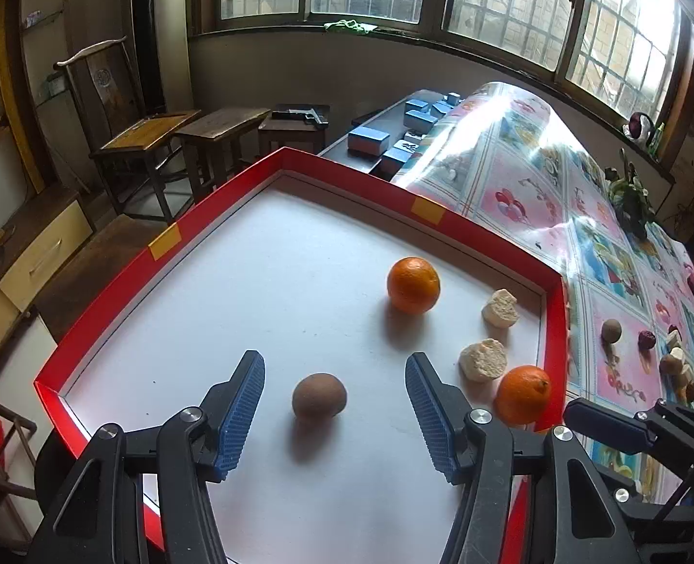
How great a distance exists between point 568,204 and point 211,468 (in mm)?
480

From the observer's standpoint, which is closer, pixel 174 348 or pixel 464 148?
pixel 174 348

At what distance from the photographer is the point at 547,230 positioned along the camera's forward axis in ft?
0.949

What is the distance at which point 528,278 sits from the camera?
212mm

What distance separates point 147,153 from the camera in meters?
0.876

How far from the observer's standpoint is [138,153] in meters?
0.868

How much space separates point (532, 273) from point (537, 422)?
119 millimetres

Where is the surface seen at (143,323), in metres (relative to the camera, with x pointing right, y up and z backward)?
(-0.123, -0.025, -0.149)

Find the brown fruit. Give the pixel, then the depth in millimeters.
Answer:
(319, 395), 122 millimeters

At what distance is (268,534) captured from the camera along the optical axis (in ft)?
0.314

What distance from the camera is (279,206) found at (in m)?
0.227

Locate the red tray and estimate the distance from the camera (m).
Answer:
(221, 203), 0.198 m

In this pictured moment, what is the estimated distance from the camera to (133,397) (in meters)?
0.121

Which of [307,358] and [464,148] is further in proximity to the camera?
[464,148]

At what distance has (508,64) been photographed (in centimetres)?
89.5

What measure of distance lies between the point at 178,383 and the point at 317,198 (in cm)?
17.6

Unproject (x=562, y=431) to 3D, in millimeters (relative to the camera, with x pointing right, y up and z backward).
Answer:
(66, -44, -64)

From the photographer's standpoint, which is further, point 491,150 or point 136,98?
point 136,98

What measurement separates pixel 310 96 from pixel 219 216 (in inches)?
55.22
